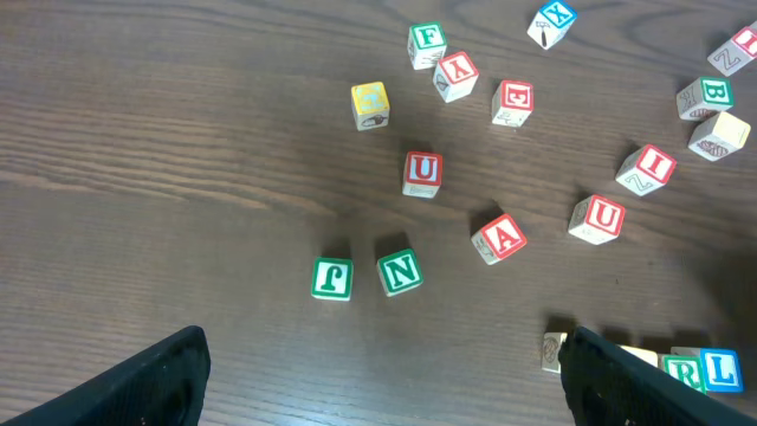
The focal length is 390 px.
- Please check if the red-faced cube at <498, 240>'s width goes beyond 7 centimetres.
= No
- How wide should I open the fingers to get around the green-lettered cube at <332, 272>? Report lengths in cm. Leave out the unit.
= 3.0
